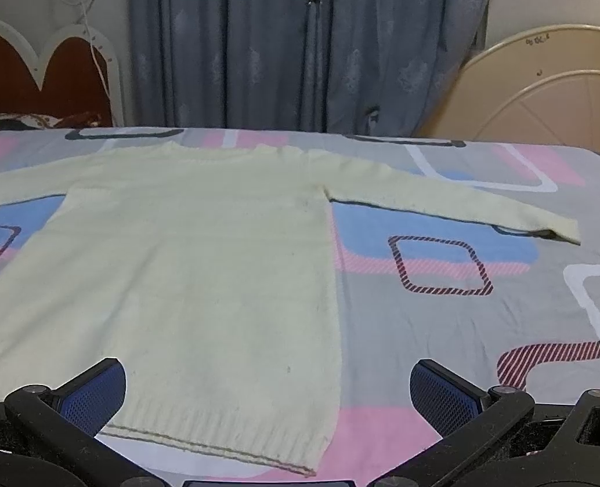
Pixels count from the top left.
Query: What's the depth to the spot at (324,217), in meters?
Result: 0.526
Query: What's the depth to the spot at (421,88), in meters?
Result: 1.455
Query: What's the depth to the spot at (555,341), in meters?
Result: 0.355
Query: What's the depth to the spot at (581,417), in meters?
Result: 0.069
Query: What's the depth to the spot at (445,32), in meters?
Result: 1.349
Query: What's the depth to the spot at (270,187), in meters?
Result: 0.587
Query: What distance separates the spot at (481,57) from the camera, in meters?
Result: 1.455
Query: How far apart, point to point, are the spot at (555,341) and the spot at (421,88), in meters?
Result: 1.294
